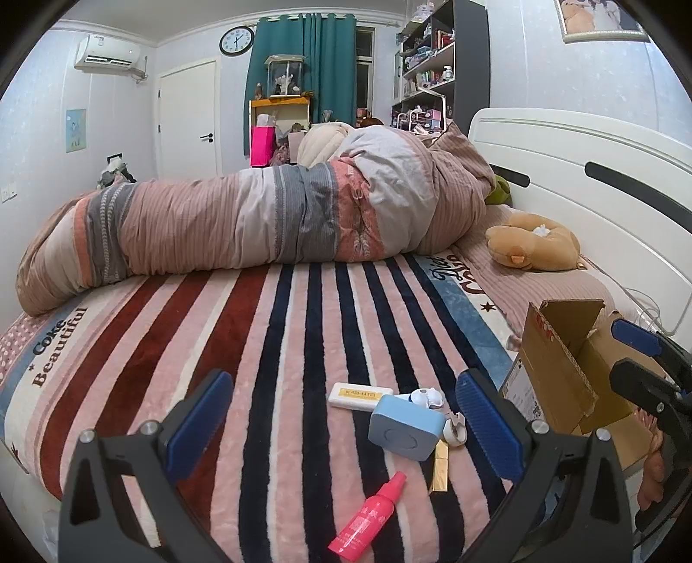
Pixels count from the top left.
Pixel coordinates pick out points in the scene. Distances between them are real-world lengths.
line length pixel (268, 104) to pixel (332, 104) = 26.7 in
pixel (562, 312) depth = 9.9 in
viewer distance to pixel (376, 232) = 25.6 in
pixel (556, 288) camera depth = 17.0 in
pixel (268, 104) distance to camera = 83.5 in
